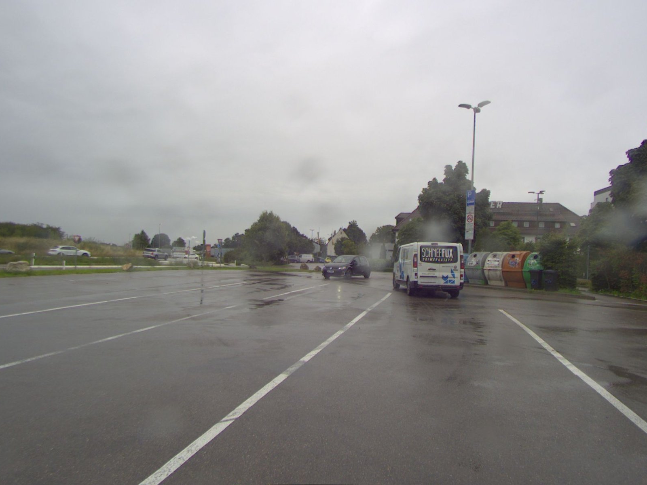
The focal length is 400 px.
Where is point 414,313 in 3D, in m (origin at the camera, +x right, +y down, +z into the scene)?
(3.18, 2.41, 14.04)

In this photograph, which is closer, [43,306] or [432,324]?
[43,306]

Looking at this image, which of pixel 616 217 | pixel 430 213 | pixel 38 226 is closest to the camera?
pixel 616 217

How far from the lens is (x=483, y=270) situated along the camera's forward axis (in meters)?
20.9

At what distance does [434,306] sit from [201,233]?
2151 centimetres

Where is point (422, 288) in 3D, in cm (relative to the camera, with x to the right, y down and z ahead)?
(349, 155, 1411)

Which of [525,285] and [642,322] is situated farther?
[525,285]

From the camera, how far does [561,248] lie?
1786 centimetres

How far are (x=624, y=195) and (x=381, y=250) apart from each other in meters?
47.2

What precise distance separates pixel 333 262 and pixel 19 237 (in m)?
58.8

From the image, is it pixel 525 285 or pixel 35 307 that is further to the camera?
pixel 525 285

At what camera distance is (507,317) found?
31.6 ft

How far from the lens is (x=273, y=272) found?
39.3 metres

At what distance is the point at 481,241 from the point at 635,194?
24.5ft

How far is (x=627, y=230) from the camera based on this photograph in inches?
738

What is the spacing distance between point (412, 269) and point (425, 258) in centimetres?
60

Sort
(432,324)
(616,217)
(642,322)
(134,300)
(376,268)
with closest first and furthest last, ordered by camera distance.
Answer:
(642,322) → (134,300) → (432,324) → (616,217) → (376,268)

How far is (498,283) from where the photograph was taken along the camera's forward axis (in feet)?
65.1

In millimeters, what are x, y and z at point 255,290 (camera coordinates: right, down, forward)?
(-2399, 1640, 13983)

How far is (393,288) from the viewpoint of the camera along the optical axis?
16.3m

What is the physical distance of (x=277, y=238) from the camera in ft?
128

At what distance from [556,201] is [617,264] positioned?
2265 inches

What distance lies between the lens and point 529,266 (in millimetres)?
18201
